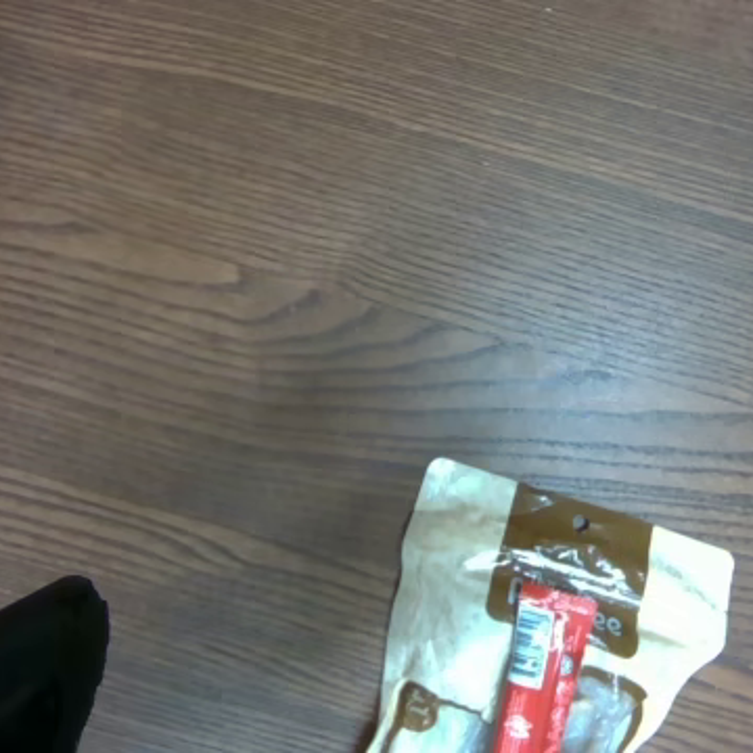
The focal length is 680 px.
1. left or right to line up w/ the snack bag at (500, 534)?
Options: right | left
right
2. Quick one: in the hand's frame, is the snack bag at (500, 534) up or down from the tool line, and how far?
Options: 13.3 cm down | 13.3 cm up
13.3 cm down
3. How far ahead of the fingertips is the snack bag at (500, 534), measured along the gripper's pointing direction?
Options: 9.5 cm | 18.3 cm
18.3 cm
